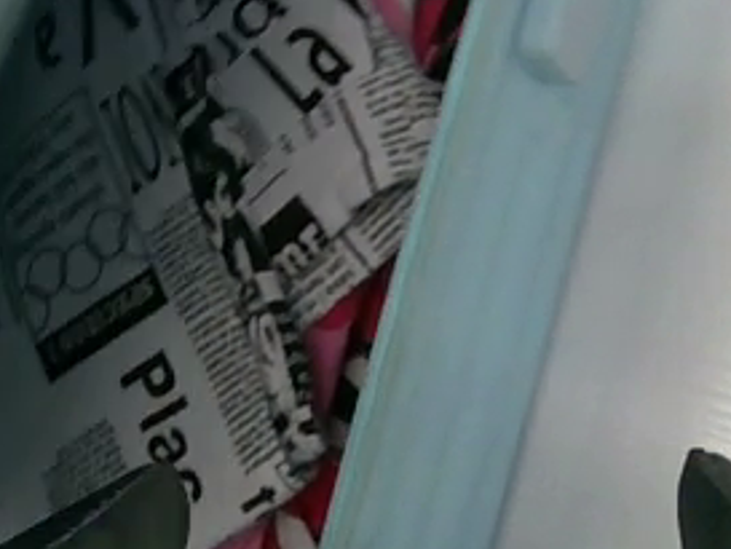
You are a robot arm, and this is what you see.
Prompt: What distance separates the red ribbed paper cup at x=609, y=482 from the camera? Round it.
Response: not in this picture

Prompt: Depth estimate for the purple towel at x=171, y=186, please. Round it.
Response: no purple towel visible

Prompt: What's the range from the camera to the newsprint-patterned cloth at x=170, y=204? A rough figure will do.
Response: about 377 mm

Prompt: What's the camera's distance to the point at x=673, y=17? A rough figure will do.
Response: about 388 mm

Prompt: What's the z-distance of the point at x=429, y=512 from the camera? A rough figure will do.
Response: about 313 mm

